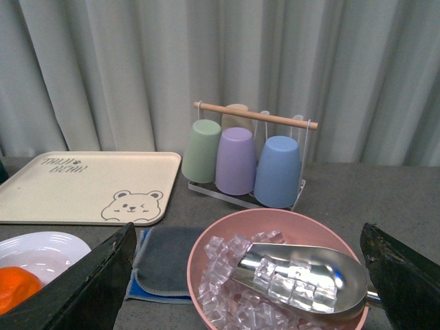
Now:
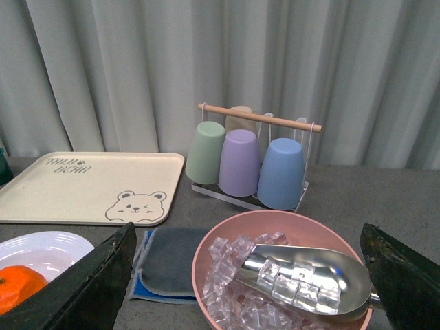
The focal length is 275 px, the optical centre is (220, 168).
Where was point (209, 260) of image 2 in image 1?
[205, 260]
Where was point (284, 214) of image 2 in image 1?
[281, 212]
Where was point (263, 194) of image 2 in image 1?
[260, 192]
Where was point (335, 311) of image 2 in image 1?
[332, 310]
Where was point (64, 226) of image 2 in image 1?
[60, 226]
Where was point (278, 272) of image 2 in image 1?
[274, 271]
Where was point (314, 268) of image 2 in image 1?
[310, 266]
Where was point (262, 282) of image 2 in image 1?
[259, 281]
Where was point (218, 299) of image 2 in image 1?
[213, 298]
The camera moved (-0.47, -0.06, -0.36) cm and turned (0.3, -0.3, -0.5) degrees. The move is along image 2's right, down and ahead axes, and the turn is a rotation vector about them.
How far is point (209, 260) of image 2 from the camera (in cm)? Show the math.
In image 1: (205, 260)
Lens distortion: small
Without the rotation = (205, 260) rotated by (-0.3, 0.3, 0.5) degrees = (206, 261)
Parallax in x = 206 - 209 = -3 px, too small to triangulate
Estimated depth ~ 35.3 cm
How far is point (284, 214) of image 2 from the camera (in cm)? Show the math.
In image 1: (281, 212)
Lens distortion: small
Without the rotation = (281, 212) rotated by (-0.3, 0.3, 0.5) degrees = (282, 214)
Parallax in x = 282 - 284 = -2 px, too small to triangulate
Estimated depth ~ 39.4 cm
